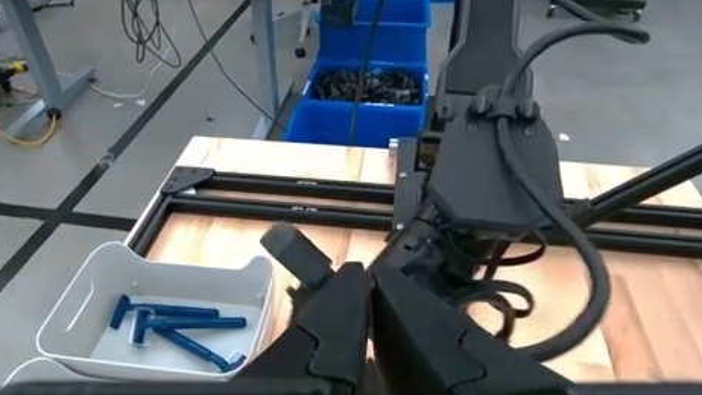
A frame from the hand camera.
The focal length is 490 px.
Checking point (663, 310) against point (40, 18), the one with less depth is point (663, 310).
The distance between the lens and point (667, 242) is 60.9 cm.
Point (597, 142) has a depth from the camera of 232.2 cm.
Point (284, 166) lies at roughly 74.0 cm from the camera.
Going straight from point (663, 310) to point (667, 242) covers 10.1 cm.
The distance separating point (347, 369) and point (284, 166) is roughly 68.8 cm.
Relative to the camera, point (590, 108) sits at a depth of 255.8 cm.
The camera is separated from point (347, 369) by 6.3 cm.
